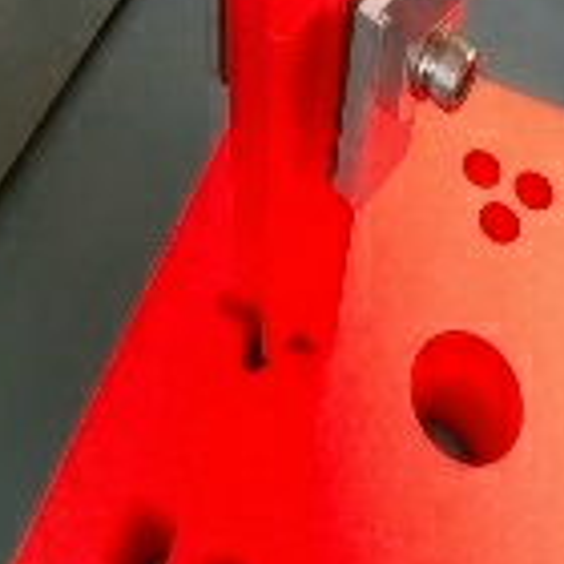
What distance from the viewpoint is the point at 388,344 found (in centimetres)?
20.8

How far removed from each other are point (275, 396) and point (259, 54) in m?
0.097

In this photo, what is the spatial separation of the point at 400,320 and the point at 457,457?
53 millimetres

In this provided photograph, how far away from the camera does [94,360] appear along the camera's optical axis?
25.6cm

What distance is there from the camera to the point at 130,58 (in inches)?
13.10

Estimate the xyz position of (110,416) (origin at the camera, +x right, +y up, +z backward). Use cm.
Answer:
(-5.3, -3.1, -19.4)

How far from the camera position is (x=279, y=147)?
13.3 centimetres

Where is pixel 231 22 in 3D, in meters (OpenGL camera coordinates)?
(-0.010, 0.040, -0.128)

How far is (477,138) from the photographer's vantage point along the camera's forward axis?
248 mm

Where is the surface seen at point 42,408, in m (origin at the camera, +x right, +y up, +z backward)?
(-0.094, -0.037, -0.247)

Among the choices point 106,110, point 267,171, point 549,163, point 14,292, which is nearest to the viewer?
point 267,171

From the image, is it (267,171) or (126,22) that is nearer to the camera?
(267,171)

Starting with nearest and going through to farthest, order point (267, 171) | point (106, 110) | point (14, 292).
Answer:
point (267, 171) → point (14, 292) → point (106, 110)

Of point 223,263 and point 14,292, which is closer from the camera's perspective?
point 223,263

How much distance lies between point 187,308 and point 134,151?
11.6 centimetres

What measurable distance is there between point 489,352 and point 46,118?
0.748 ft

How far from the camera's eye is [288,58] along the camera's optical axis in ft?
0.392

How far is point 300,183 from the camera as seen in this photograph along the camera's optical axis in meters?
0.143

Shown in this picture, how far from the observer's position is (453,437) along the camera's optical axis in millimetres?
239

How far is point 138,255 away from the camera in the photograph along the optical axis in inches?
10.97

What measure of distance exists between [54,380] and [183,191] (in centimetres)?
8.8

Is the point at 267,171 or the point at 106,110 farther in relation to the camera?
the point at 106,110
